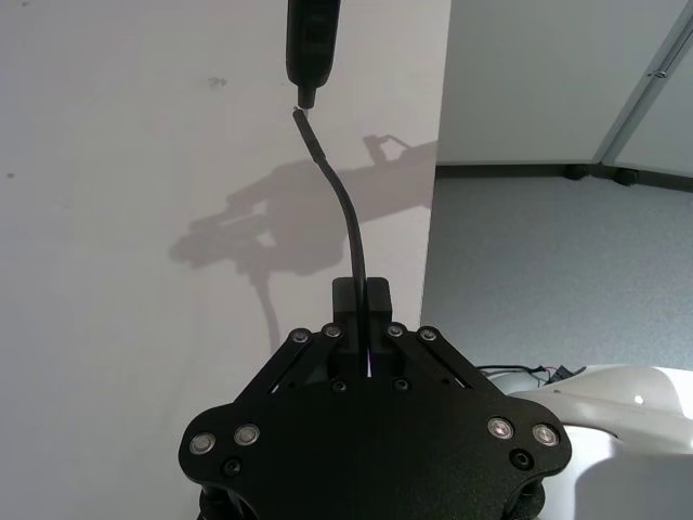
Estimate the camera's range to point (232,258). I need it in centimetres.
28.4 cm from the camera.

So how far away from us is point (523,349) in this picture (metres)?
About 1.487 m from the camera.

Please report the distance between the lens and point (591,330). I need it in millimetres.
Its depth is about 1531 mm.

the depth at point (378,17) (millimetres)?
I'd say 470 mm.

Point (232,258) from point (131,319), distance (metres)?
About 0.071 m apart.

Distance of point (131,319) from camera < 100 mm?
no

